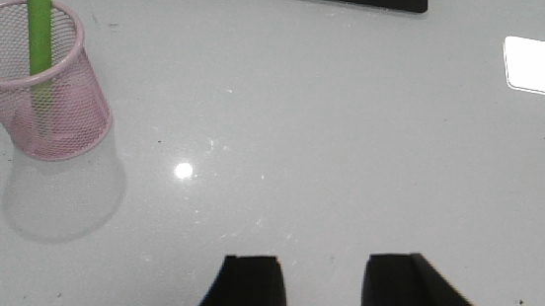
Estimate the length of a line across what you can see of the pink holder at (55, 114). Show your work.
Real size ≈ 12.4 cm
Opposite edges: (55, 2), (55, 159)
Size in the image = 159 − 2 = 157 px
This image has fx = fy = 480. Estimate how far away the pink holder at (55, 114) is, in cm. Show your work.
Depth = focal length × real size ÷ size in the image = 480 × 12.4 ÷ 157 = 37.9 cm
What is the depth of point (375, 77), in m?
0.50
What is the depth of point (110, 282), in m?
0.36
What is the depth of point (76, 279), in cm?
35.9
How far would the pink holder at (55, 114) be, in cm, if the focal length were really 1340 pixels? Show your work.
Depth = focal length × real size ÷ size in the image = 1340 × 12.4 ÷ 157 = 105.8 cm
